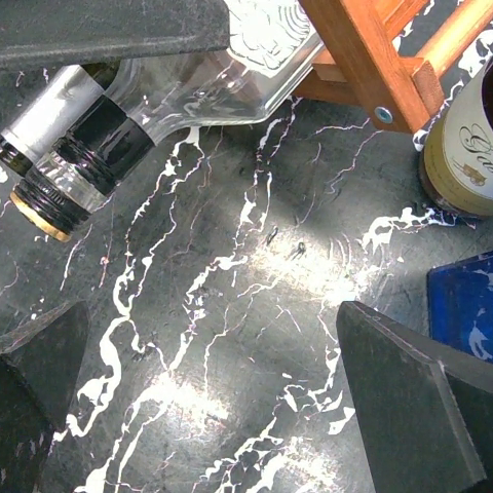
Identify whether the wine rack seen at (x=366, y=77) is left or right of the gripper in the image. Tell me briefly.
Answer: Right.
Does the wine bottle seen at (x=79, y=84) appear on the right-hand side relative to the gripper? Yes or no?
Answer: No
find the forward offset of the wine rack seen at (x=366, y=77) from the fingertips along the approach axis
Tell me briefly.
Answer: 0.057 m in the pointing direction.
